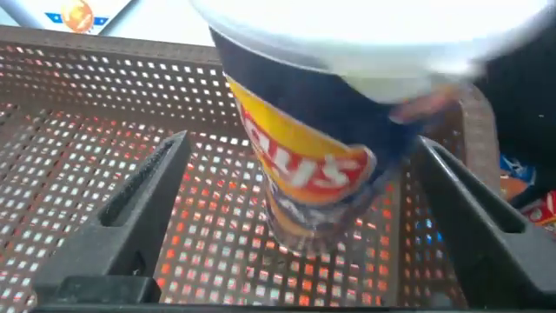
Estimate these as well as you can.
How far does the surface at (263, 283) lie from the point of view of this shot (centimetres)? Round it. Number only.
21

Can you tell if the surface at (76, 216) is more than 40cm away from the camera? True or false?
false

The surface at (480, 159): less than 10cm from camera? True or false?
false

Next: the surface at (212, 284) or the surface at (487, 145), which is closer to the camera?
surface at (487, 145)

